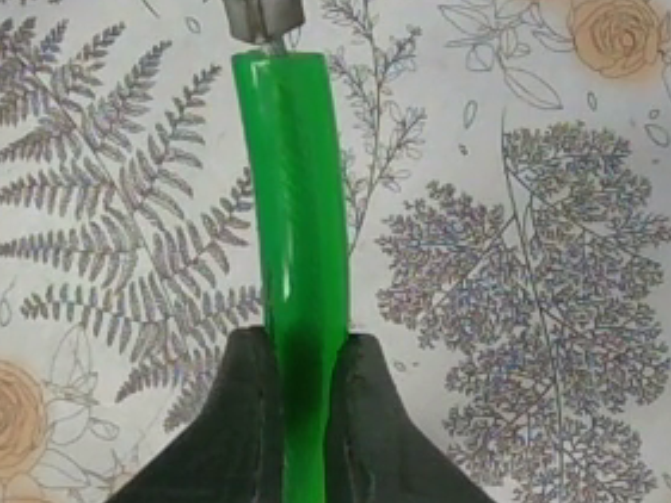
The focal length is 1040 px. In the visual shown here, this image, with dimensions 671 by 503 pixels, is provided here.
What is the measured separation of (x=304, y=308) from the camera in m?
0.138

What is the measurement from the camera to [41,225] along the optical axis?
0.348m

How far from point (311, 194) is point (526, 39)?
205 mm

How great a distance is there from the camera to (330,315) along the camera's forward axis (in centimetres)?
14.0

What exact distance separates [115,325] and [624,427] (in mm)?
164

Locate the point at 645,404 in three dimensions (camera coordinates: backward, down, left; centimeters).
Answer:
(-31.1, 4.5, -9.3)

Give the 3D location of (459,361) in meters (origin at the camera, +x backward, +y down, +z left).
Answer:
(-0.321, 0.034, -0.038)

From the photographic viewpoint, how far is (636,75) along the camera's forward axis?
0.316 meters

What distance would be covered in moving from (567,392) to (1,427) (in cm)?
18.6

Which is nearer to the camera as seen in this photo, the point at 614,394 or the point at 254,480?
the point at 254,480

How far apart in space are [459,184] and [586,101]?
1.83 inches

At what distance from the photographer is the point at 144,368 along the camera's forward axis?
339mm

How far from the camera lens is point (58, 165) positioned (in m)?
0.348

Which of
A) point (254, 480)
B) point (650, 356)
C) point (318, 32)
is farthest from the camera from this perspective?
point (318, 32)

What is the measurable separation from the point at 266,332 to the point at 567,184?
19.9 centimetres

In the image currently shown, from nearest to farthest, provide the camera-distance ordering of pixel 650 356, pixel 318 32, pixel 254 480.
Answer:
1. pixel 254 480
2. pixel 650 356
3. pixel 318 32

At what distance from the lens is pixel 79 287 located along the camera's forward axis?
1.130ft

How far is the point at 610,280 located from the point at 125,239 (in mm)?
156

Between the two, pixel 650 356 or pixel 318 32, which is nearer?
pixel 650 356

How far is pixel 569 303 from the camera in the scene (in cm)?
31.6

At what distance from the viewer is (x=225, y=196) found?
337 mm

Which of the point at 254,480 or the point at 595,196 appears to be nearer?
the point at 254,480

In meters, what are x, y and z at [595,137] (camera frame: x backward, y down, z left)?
(-0.317, -0.035, -0.080)
